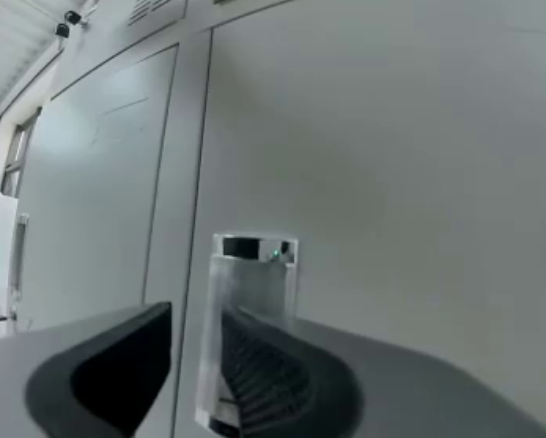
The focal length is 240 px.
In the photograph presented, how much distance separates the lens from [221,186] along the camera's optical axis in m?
0.125

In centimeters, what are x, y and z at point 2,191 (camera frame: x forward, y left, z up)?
(186.5, 356.4, 28.6)

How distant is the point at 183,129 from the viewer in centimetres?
13.8

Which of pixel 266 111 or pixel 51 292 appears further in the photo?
pixel 51 292

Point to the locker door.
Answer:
[431, 185]

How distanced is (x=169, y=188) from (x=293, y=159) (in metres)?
0.077

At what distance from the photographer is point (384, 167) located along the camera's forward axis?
0.101 meters

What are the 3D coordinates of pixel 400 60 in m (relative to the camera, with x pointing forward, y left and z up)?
(0.101, -0.066, 0.073)

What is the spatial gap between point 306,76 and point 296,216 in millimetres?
73

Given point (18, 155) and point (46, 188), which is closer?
point (46, 188)

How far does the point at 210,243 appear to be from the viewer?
0.405 ft

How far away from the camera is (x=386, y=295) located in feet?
0.318

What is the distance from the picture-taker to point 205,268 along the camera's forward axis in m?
0.122

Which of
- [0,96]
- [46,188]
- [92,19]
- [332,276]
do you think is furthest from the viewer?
[0,96]

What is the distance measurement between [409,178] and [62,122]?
1.067ft

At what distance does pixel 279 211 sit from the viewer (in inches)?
4.48

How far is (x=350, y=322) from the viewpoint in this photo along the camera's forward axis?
0.099 meters

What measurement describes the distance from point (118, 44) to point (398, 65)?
0.260 m
